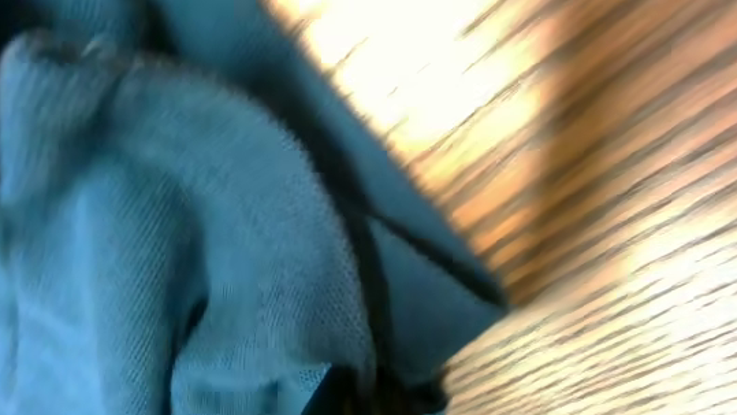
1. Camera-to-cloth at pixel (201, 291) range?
Approximately 10.0 centimetres
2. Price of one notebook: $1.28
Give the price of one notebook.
$1.28
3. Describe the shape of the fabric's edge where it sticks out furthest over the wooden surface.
It comes to a pointed corner.
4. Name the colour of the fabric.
The fabric is a muted blue.
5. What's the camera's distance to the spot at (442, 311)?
Approximately 9.0 centimetres
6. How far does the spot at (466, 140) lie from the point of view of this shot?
Approximately 8.0 centimetres
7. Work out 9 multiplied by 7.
63
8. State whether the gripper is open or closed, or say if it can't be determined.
It can't be clearly determined.
